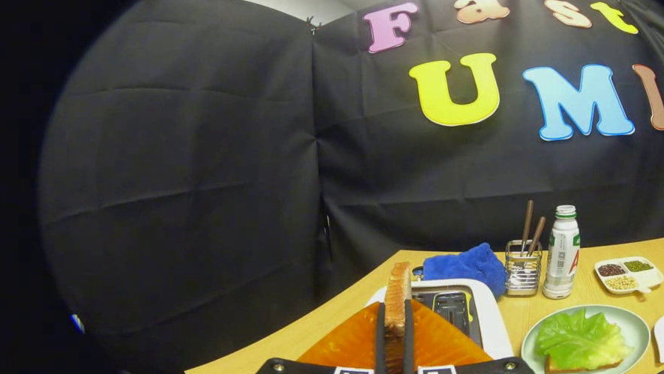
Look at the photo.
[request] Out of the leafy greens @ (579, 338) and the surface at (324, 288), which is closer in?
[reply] For the leafy greens @ (579, 338) versus the surface at (324, 288), closer to the camera is the leafy greens @ (579, 338).
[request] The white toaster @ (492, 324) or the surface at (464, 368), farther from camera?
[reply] Out of the white toaster @ (492, 324) and the surface at (464, 368), the one further from the camera is the white toaster @ (492, 324).
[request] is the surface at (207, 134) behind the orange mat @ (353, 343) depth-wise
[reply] yep
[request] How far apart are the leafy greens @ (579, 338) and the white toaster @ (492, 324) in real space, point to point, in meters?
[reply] distance from the leafy greens @ (579, 338) to the white toaster @ (492, 324) is roughly 0.211 meters
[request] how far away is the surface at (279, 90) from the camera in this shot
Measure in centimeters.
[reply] The distance between the lens and the surface at (279, 90) is 91.0 centimeters.
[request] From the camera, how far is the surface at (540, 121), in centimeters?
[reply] From the viewpoint of this photo, the surface at (540, 121) is 51.9 centimeters away.
